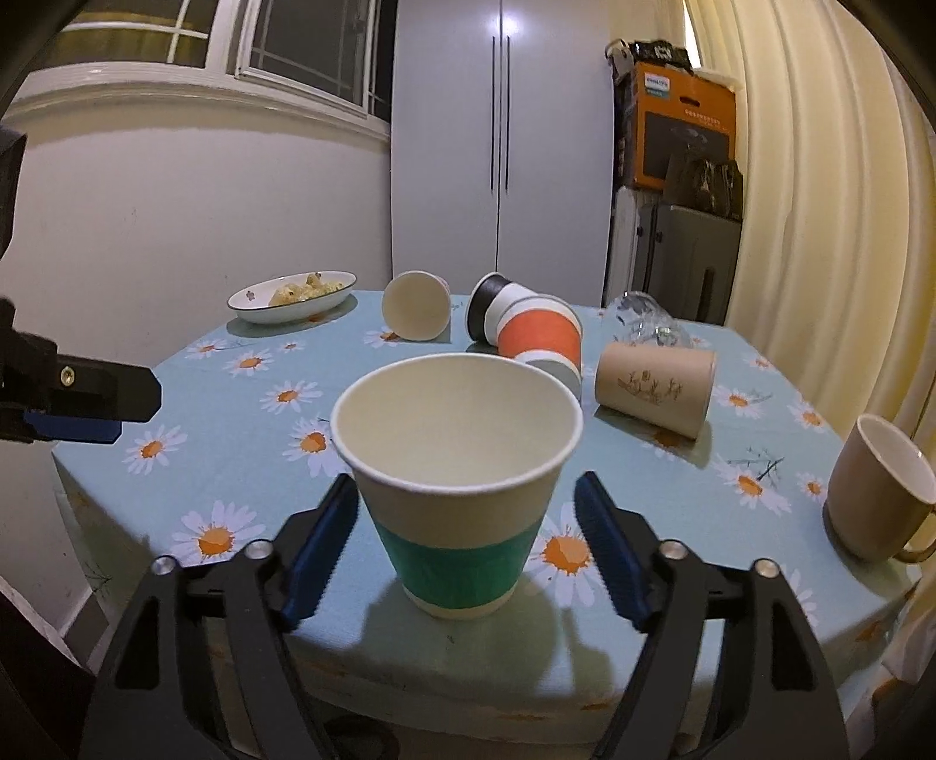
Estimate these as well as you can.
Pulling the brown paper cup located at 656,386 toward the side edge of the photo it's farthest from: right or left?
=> left
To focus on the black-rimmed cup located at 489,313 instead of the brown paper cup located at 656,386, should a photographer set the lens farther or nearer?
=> farther
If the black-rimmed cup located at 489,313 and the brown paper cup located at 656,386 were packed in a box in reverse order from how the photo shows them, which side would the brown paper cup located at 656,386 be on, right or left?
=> left
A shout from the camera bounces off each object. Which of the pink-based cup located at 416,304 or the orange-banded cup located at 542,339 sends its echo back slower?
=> the pink-based cup
